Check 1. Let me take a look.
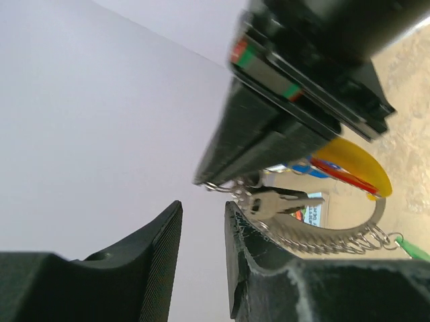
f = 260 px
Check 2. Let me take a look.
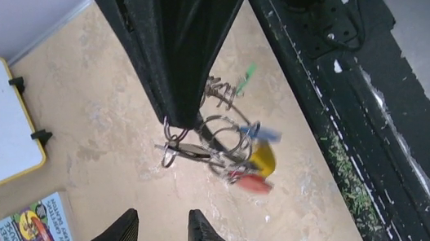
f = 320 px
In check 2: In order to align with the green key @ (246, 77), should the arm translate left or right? It's right for the green key @ (246, 77).
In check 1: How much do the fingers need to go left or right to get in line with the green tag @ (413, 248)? Just about 321mm right.
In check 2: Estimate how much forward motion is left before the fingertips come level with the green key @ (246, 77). Roughly 363mm ahead of the tips.
